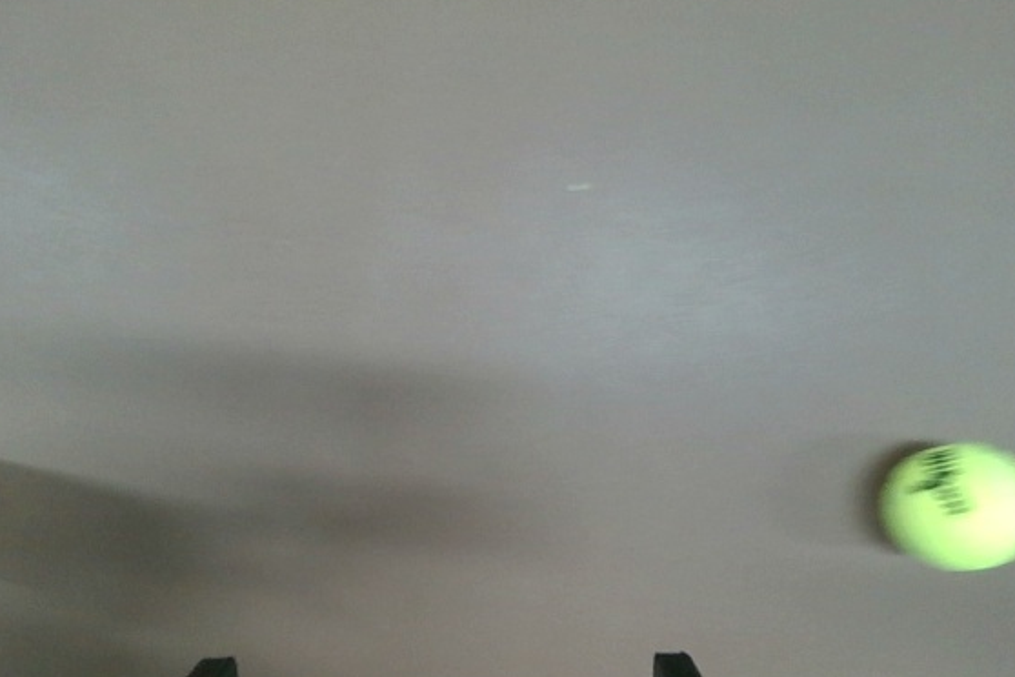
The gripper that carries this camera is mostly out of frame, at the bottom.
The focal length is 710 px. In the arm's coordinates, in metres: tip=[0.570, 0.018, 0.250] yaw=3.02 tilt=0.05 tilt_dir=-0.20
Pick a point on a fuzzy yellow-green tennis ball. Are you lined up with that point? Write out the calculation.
Fuzzy yellow-green tennis ball: at (964, 505)
Going straight down, the gripper lands at: (492, 467)
Error right in the picture ≈ 0.243 m
Error up in the picture ≈ -0.012 m
Picture right, in the arm's axes = (cos(yaw), sin(yaw)) = (cos(3.02), sin(3.02)) = (-0.993, 0.121)
Picture up, in the arm's axes = (-sin(yaw), cos(yaw)) = (-0.121, -0.993)
Move = error right × picture right + error up × picture up = 0.243 × (-0.993, 0.121) + (-0.012) × (-0.121, -0.993) = (-0.240, 0.041) m
New position = tip + move = (0.570, 0.018) + (-0.240, 0.041) = (0.330, 0.059) m
Length of the move = √((-0.240)² + 0.041²) = 0.243 m
Lined up (within 0.02 m)? 0.243 ≥ 0.02, so no
